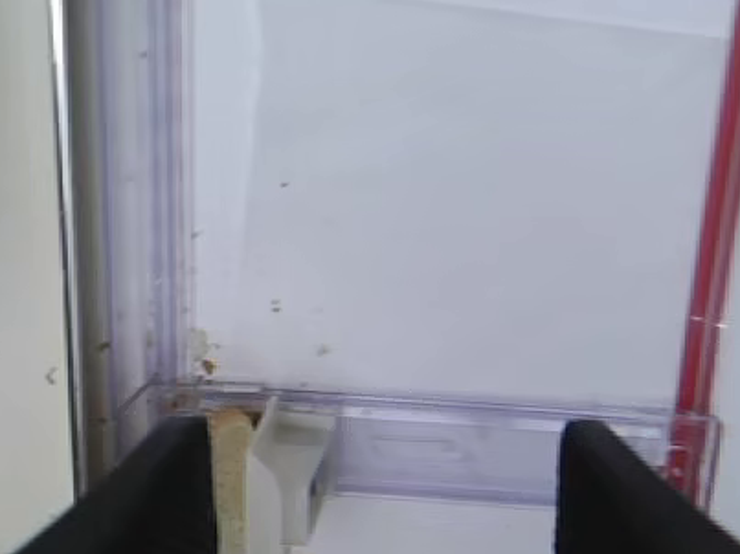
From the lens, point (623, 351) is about 27.3 cm away.
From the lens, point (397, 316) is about 27.7 cm away.
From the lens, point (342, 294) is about 27.7 cm away.
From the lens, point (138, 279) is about 28.3 cm away.
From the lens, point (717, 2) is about 24.0 cm away.
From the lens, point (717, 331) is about 26.8 cm away.
